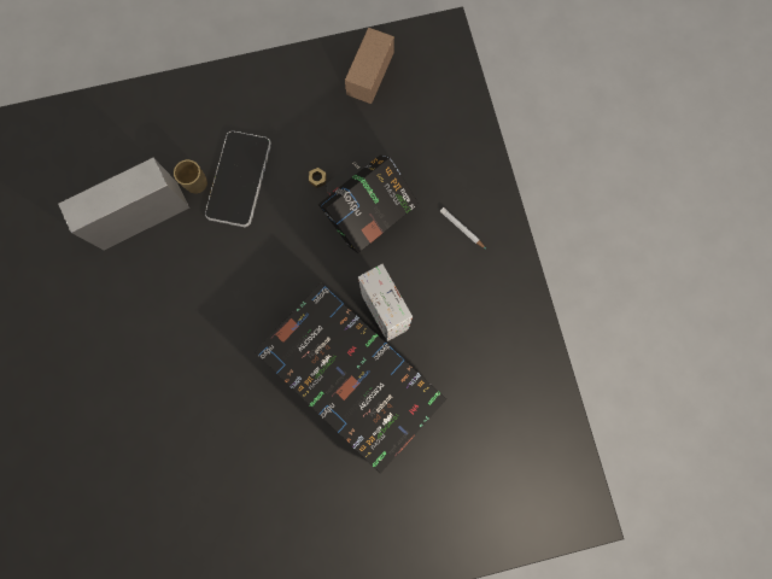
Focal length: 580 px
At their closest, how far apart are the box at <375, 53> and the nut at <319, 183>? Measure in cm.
14
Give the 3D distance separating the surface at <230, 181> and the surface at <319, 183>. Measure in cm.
14
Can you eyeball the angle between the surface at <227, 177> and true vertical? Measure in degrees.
90
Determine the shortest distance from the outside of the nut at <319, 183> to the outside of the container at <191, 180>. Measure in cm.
16
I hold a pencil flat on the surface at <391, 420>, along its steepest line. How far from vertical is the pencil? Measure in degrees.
90
